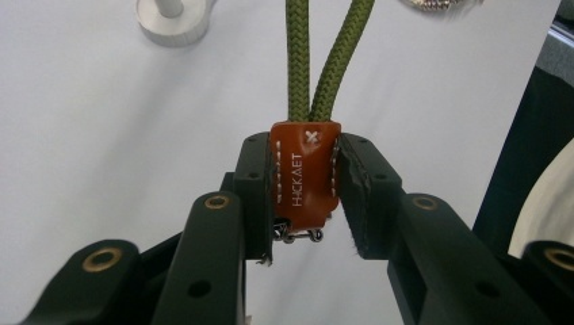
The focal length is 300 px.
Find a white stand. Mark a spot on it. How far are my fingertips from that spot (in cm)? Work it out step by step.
Where the fingertips would meet: pixel (300, 149), depth: about 10.8 cm
White stand: pixel (173, 19), depth: about 24.5 cm
Forward = object depth - fingertip depth = 24.5 - 10.8 = 13.7 cm
Right of the fingertips: about -9.9 cm
Down from the fingertips: about -11.5 cm
Straight-line distance = sqrt(forward^2 + right^2 + down^2) = sqrt(13.7^2 + (-9.9)^2 + (-11.5)^2) = 20.4 cm
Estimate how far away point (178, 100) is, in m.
0.242
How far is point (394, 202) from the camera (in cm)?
8.0
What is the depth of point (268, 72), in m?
0.256
